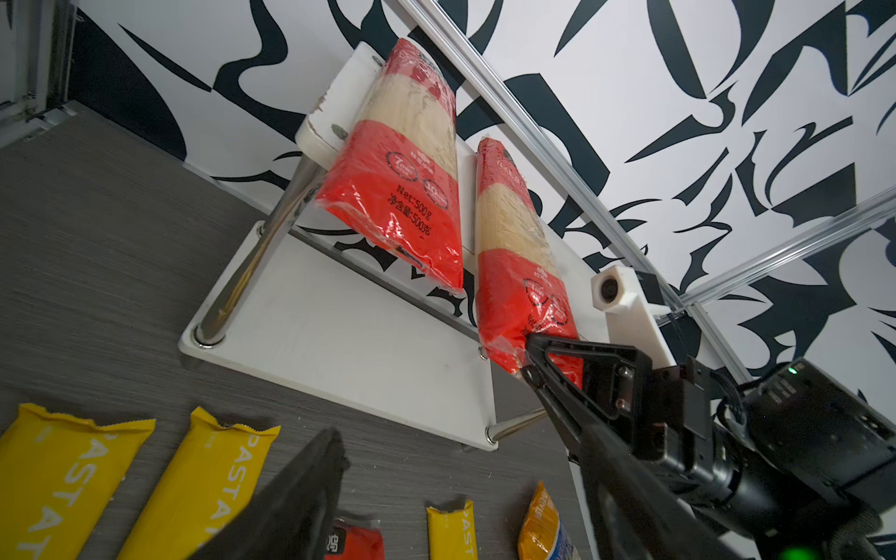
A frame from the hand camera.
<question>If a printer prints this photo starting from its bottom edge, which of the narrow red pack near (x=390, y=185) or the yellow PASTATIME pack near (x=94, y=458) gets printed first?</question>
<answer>the yellow PASTATIME pack</answer>
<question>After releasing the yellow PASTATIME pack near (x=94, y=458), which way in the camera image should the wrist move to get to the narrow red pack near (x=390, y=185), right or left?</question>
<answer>right</answer>
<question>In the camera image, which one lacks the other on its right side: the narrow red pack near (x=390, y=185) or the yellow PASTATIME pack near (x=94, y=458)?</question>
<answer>the narrow red pack</answer>
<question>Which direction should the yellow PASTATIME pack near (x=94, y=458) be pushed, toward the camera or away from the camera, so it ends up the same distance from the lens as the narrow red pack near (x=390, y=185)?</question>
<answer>toward the camera</answer>
